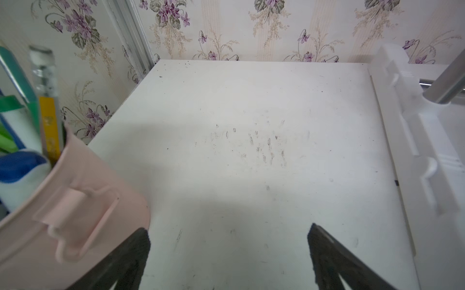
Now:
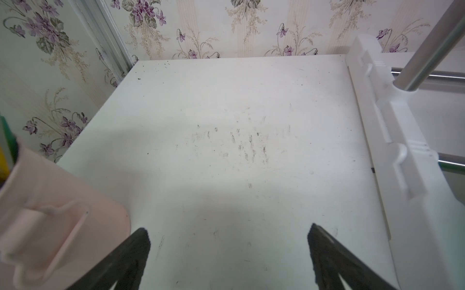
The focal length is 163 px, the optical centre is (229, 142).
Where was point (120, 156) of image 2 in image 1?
[141, 149]
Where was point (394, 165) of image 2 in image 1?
[422, 179]
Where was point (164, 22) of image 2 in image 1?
[188, 24]
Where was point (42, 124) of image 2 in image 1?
[71, 114]
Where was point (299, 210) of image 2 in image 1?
[318, 217]
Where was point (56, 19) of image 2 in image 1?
[89, 17]
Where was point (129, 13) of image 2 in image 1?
[156, 14]
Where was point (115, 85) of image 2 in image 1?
[136, 81]
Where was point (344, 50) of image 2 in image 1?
[366, 59]
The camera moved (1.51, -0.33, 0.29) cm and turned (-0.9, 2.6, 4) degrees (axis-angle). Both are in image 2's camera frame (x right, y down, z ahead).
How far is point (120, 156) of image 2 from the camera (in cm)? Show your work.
Same point in image 1: (141, 149)
Lens distortion: small
Without the rotation = (141, 149) rotated by (0.9, -2.6, -4) degrees = (132, 153)
Shift in x = 132 - 120 = 12 px
Pixels from centre = 132 - 229 = -97 px
Depth = (focal length * move right - pixels from centre * move ahead) / shift = (163 * 1.51 - (-97) * 0.29) / 12 = (246.13 - (-28.13)) / 12 = 274.26 / 12 = 22.9 cm
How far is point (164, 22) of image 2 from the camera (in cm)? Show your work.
Same point in image 1: (188, 24)
Lens distortion: small, but non-square pixels can throw off triangulation
Depth by eye: about 36.0 cm
